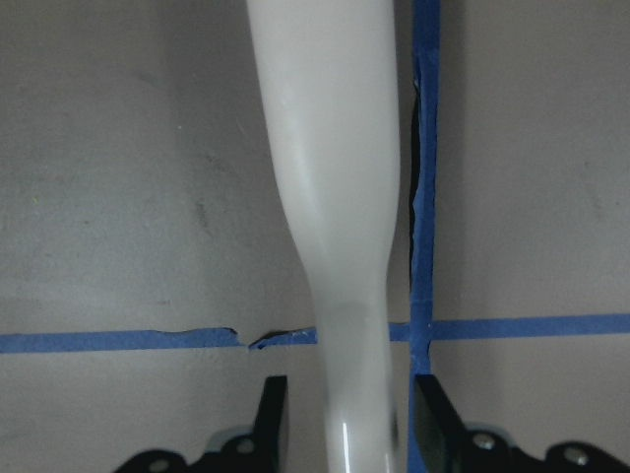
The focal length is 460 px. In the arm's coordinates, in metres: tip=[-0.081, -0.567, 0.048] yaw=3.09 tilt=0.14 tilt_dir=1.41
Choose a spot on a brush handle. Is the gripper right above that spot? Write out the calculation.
Brush handle: at (325, 51)
Where the gripper would land: (351, 402)
Offset right in the image ≈ -0.007 m
Offset up in the image ≈ 0.114 m
Image right, in the arm's axes = (cos(yaw), sin(yaw)) = (cos(3.09), sin(3.09)) = (-0.999, 0.052)
Image up, in the arm's axes = (-sin(yaw), cos(yaw)) = (-0.052, -0.999)
Move = offset right * image right + offset up * image up = -0.007 * (-0.999, 0.052) + 0.114 * (-0.052, -0.999) = (0.001, -0.114) m
Target = tip + move = (-0.081, -0.567) + (0.001, -0.114) = (-0.080, -0.681) m
Distance to move = sqrt(0.001^2 + (-0.114)^2) = 0.114 m
Lined up (within 0.02 m)? 0.114 >= 0.02, so no
